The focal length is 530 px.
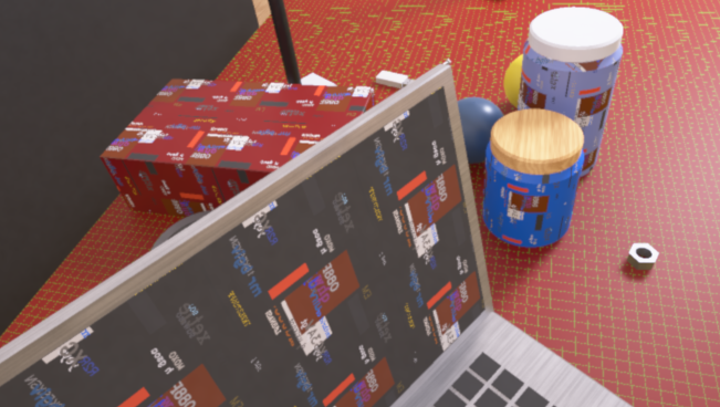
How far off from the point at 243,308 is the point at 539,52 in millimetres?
329

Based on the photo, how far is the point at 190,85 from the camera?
58.8 centimetres

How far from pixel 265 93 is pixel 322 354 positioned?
336 mm

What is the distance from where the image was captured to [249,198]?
0.238 meters

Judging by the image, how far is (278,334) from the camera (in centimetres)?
27.3

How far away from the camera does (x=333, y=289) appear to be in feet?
0.950

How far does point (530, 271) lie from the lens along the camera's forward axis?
1.469ft

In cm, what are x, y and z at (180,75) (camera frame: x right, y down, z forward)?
(-34.6, -24.7, 102.3)

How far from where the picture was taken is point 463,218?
0.350 meters

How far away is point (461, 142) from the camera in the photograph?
0.325m

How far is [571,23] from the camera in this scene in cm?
44.7

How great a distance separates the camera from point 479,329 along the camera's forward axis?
1.317ft

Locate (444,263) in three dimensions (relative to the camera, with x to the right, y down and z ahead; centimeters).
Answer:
(5.5, 3.9, 35.0)

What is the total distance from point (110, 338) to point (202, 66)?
0.964 m

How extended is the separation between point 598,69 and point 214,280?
13.83 inches

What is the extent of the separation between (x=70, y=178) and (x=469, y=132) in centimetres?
60.9

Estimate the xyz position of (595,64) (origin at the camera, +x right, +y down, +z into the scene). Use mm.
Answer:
(191, -112, 429)
